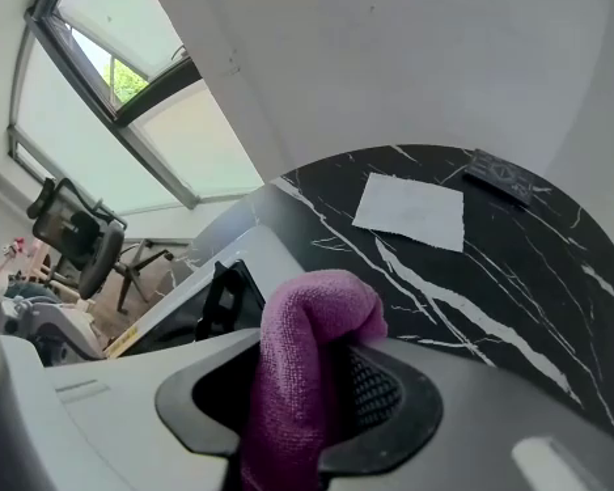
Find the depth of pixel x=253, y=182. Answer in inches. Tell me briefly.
47.7 in or so.
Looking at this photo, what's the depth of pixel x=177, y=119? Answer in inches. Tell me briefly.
The depth is 31.5 in.
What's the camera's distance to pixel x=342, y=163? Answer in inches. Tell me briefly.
Roughly 11.7 in.
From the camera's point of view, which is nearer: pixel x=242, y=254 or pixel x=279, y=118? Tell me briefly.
Pixel x=242, y=254, I think.
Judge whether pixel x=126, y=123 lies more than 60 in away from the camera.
No
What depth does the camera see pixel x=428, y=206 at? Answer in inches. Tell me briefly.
About 8.6 in.
